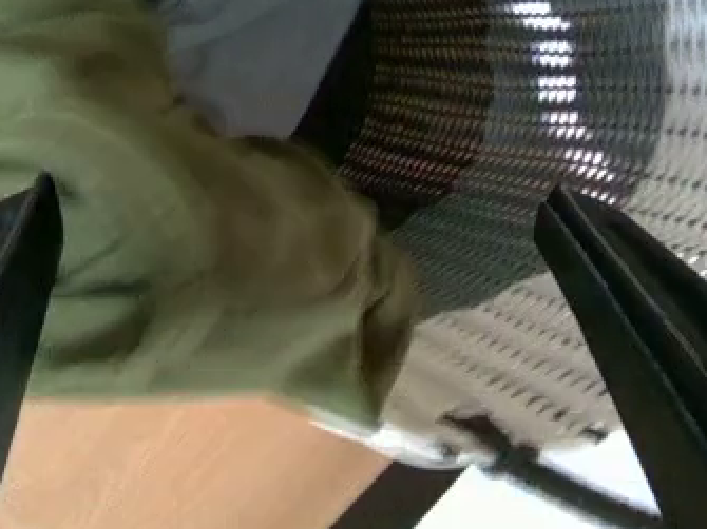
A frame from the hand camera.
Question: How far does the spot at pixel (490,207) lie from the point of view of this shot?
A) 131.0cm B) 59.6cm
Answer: B

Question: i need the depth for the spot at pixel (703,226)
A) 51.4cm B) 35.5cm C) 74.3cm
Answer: A

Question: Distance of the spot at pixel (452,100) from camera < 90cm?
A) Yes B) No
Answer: A

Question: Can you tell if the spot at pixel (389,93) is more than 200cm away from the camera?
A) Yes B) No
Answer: B

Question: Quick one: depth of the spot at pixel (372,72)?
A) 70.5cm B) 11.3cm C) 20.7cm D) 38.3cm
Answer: A

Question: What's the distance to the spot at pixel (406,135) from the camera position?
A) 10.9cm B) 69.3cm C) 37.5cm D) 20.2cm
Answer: B

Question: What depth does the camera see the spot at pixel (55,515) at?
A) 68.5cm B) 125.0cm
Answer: A

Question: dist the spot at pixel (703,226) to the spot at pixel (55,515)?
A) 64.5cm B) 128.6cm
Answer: A

